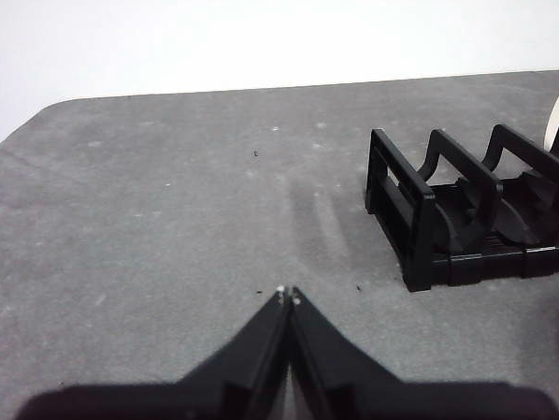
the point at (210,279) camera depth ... 31.9 cm
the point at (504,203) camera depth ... 34.3 cm
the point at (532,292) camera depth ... 29.5 cm
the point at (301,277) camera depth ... 31.7 cm
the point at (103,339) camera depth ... 27.4 cm
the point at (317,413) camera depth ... 8.1 cm
